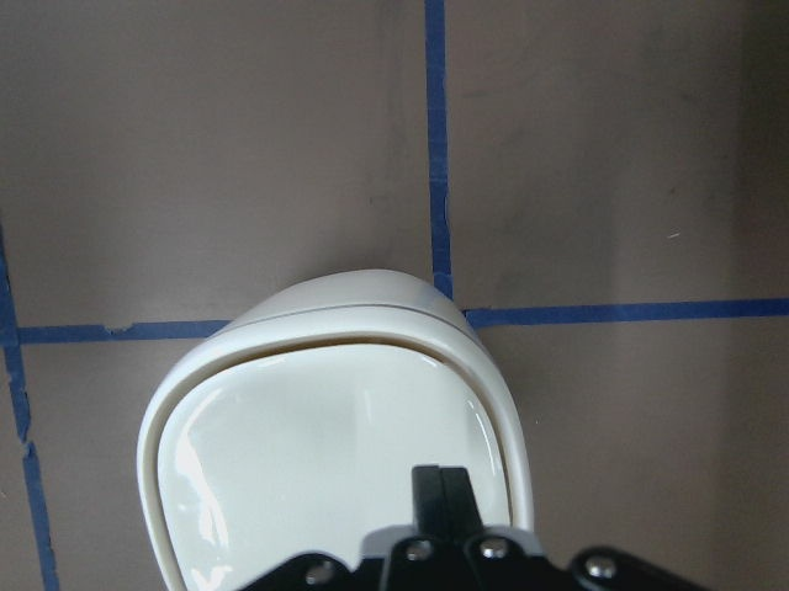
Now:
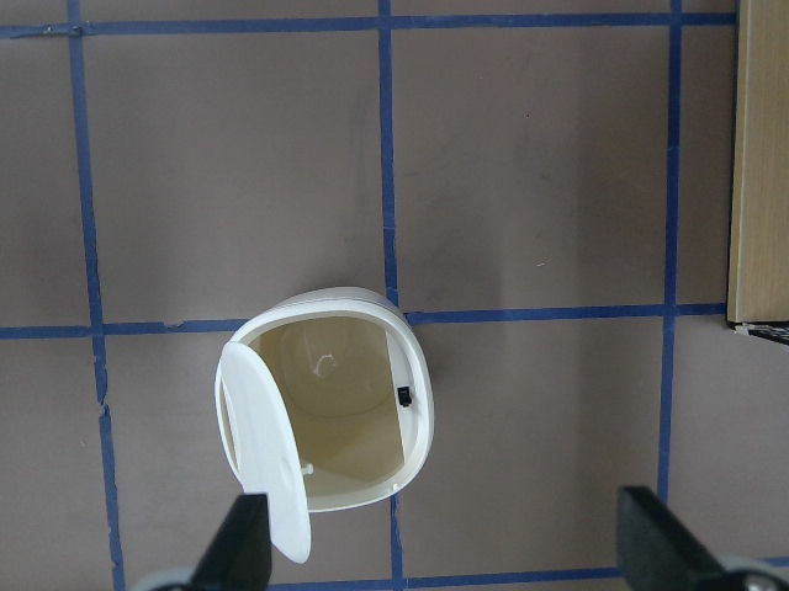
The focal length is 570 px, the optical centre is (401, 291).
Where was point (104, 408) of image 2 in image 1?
[28, 446]
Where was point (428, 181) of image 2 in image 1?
[501, 104]
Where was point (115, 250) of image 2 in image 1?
[27, 219]
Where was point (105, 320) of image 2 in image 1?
[20, 323]
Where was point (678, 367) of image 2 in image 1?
out of view
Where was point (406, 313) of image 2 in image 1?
[465, 310]
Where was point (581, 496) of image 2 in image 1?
[718, 575]
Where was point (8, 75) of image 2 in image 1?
out of view
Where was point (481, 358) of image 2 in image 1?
[578, 378]
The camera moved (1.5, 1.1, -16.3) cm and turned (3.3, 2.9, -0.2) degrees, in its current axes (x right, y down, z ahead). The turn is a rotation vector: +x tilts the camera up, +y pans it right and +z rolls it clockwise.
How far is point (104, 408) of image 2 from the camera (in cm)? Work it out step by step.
Match in image 1: (28, 446)
Lens distortion: small
Corrected for the turn = (28, 446) rotated by (-3.3, -2.9, 0.2) degrees = (-23, 487)
Shift in x = -23 - 104 = -127 px
Pixels from centre = -23 - 401 = -424 px
Depth = (focal length * move right - pixels from centre * move ahead) / shift = (570 * 1.5 - (-424) * (-16.3)) / (-127) = (855 - 6911.2) / (-127) = -6056.2 / (-127) = 47.7 cm
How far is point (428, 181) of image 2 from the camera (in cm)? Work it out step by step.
Match in image 1: (501, 104)
Lens distortion: small
Corrected for the turn = (501, 104) rotated by (-3.3, -2.9, 0.2) degrees = (471, 141)
Shift in x = 471 - 428 = 43 px
Pixels from centre = 471 - 401 = 70 px
Depth = (focal length * move right - pixels from centre * move ahead) / shift = (570 * 1.5 - 70 * (-16.3)) / 43 = (855 - (-1141)) / 43 = 1996 / 43 = 46.4 cm
